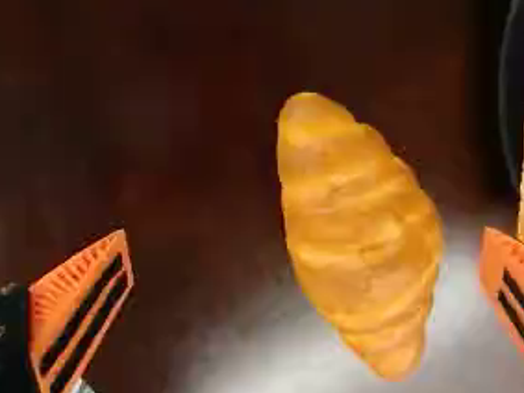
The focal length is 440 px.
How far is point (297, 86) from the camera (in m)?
0.20
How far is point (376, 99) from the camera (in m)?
0.21
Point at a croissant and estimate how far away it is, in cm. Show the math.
Pixel: (358, 217)
Edges: (287, 244), (439, 225)
Span in the image = sqrt((439 - 287)^2 + (244 - 225)^2) = 153 px
True span: about 6.6 cm
Distance = focal length * true span / span in the image = 440 * 6.6 / 153 = 19.0 cm
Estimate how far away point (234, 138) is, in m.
0.20
